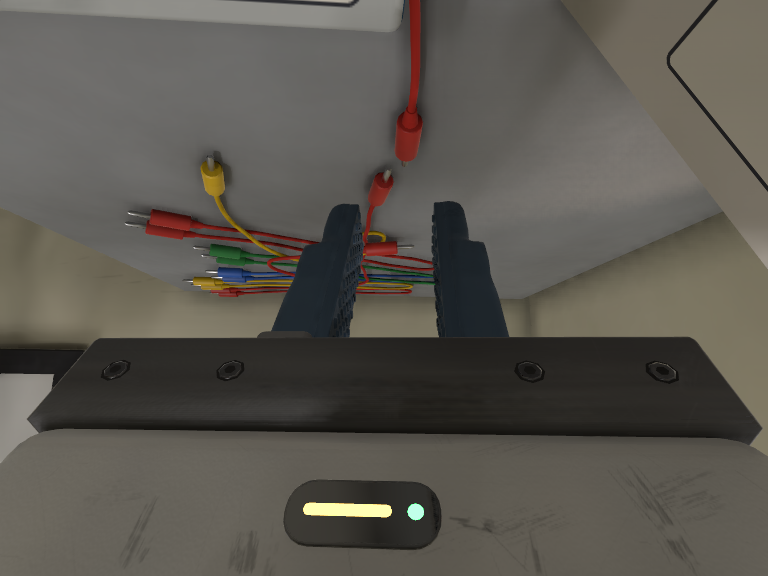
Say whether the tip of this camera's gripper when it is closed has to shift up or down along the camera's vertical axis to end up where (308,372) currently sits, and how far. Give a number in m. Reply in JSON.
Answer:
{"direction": "down", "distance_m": 0.037}

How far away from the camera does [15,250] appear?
74.3 cm

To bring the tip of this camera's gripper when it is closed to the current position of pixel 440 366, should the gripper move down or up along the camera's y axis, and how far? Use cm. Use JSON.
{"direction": "down", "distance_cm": 3.6}

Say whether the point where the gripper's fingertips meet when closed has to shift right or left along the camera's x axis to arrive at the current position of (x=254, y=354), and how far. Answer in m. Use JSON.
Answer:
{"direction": "left", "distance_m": 0.028}

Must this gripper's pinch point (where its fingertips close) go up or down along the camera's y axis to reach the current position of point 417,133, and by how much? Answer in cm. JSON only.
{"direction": "up", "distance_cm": 5.3}

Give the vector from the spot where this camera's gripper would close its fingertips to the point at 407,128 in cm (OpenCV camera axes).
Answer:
(0.7, -5.5, 4.8)

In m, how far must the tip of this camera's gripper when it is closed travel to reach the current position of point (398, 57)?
0.07

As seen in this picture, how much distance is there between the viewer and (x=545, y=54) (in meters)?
0.17

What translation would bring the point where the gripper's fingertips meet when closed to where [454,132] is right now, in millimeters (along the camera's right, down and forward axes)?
(33, -60, 69)

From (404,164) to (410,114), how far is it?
5.1 centimetres

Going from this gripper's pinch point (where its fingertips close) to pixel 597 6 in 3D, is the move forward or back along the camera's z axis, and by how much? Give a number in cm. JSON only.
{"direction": "back", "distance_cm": 3.8}

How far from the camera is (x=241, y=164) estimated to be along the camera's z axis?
27.1 cm

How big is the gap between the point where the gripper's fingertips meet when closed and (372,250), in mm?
245

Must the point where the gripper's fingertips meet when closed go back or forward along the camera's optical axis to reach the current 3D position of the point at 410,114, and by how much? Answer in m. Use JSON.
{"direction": "forward", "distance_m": 0.039}

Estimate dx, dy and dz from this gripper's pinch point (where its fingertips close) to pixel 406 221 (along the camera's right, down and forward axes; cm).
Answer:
(1.4, -3.4, 20.8)

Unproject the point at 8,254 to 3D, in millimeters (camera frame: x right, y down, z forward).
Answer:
(-645, -58, 741)

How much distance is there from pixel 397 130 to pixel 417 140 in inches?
0.48

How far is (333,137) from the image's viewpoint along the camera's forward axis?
0.780 feet

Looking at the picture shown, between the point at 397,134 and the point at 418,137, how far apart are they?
11mm

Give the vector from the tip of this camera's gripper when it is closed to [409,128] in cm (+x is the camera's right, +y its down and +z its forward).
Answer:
(0.8, -5.5, 4.8)
